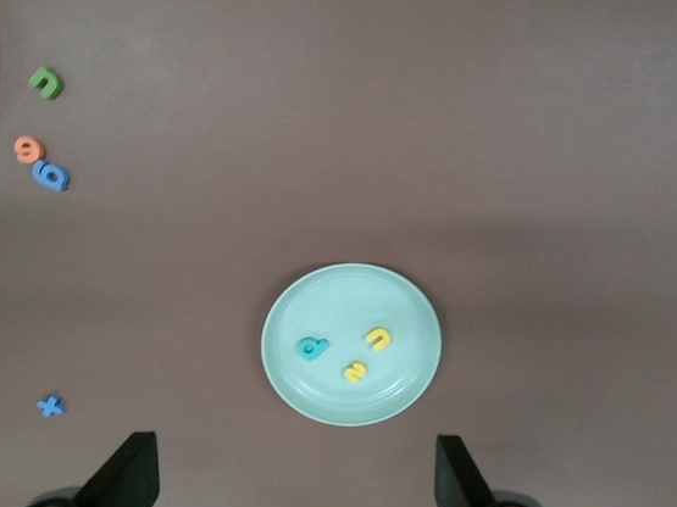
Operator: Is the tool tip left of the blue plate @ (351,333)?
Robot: yes
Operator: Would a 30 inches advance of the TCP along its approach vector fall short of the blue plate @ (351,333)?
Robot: no
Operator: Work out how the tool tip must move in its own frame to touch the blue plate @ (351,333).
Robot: right 1.4 inches / down 2.0 inches / forward 14.7 inches
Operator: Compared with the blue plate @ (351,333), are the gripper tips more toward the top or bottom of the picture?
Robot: bottom
